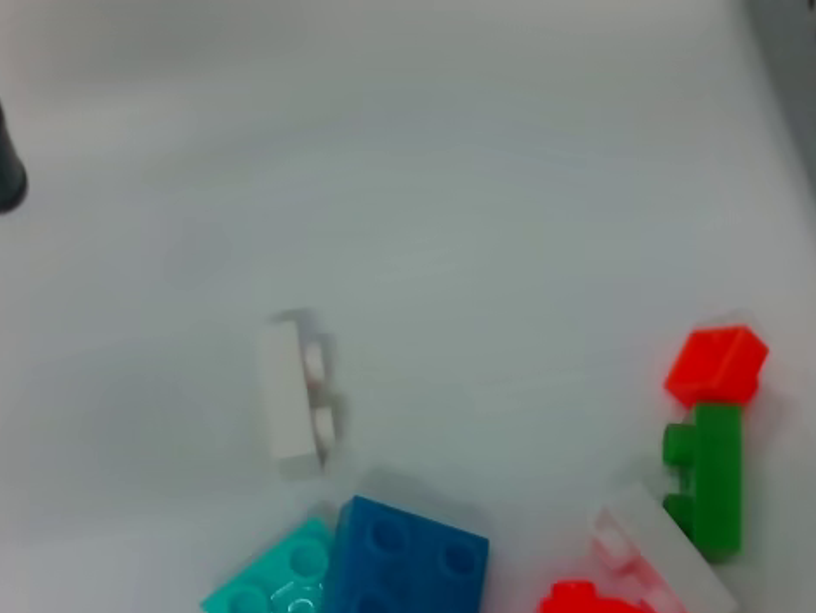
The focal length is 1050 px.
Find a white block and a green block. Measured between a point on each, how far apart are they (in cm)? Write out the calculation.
White block: at (638, 539), depth ≈ 21.6 cm
Green block: at (704, 447), depth ≈ 22.1 cm
Difference across the image ≈ 2.4 cm
Depth difference = 22.1 − 21.6 = 0.5 cm
Total distance = √(difference across the image² + depth difference²) = √(2.4² + 0.5²) = 2.5 cm
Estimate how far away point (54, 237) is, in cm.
25.9
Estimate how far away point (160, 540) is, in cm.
23.3
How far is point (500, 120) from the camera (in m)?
0.26
